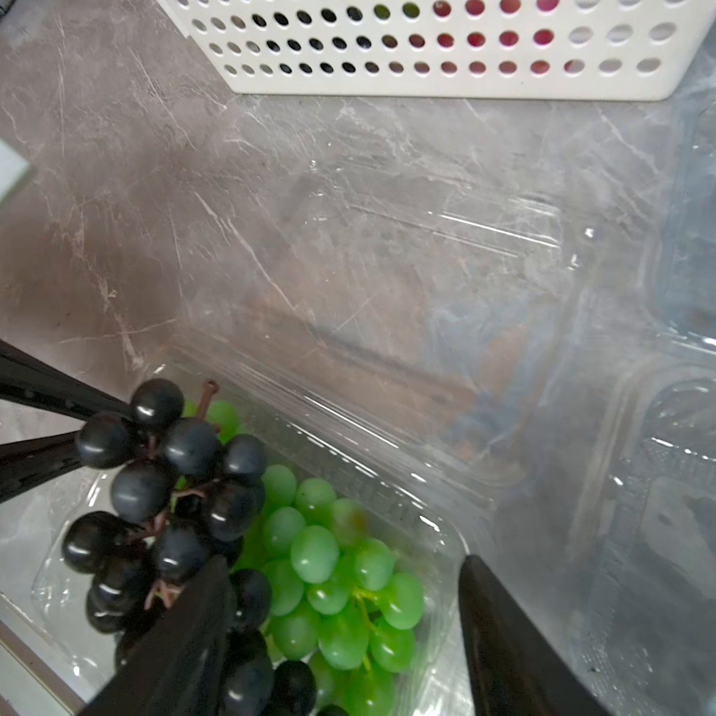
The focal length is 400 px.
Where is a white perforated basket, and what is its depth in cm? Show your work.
Location: (413, 48)
Endpoints: (202, 50), (696, 50)
Span in pixels = 696 - 202 = 494 px
True span ~ 26.5 cm
Distance = focal length * true span / span in pixels = 400 * 26.5 / 494 = 21.5 cm
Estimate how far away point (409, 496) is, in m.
0.194
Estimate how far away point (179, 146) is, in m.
0.309
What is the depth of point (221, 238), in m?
0.273
